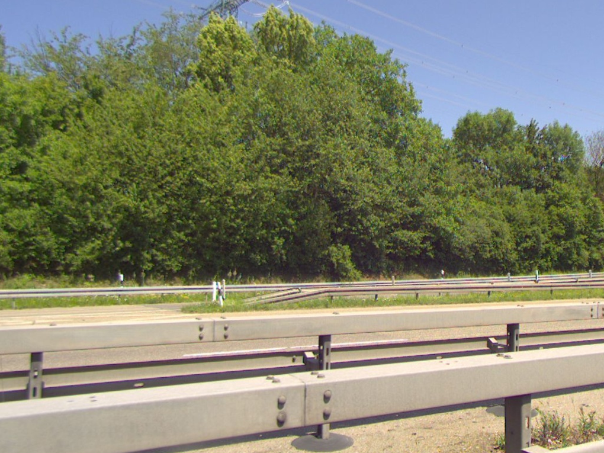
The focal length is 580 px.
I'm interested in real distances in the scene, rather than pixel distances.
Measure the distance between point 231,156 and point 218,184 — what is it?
6.27 feet

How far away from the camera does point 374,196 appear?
128 feet

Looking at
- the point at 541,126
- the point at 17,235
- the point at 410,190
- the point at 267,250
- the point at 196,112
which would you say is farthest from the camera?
the point at 541,126

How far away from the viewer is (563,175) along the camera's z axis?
52933mm

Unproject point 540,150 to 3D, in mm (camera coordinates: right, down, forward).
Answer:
(22907, -7046, 53458)

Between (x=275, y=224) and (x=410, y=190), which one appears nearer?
(x=275, y=224)

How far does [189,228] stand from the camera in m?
36.2

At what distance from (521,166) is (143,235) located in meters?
34.4

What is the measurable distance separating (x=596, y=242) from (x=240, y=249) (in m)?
36.9

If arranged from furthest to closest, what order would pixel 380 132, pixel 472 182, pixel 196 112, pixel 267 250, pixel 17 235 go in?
pixel 472 182 > pixel 380 132 > pixel 267 250 > pixel 196 112 > pixel 17 235

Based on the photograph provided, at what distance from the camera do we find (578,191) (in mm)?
54151

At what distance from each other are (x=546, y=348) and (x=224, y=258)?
30075 mm

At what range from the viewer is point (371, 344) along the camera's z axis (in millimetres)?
10060

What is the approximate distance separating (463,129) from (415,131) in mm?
9122

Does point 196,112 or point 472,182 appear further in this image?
point 472,182

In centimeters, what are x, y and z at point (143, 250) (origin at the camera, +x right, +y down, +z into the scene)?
(-804, 120, 3178)

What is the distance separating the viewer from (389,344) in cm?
993

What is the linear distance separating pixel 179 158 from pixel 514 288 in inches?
772

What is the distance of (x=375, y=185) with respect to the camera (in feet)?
126

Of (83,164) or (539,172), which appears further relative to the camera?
(539,172)

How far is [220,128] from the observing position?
33495 mm

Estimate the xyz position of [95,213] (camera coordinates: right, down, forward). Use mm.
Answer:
(-10269, -602, 31620)

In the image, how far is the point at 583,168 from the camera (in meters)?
57.6
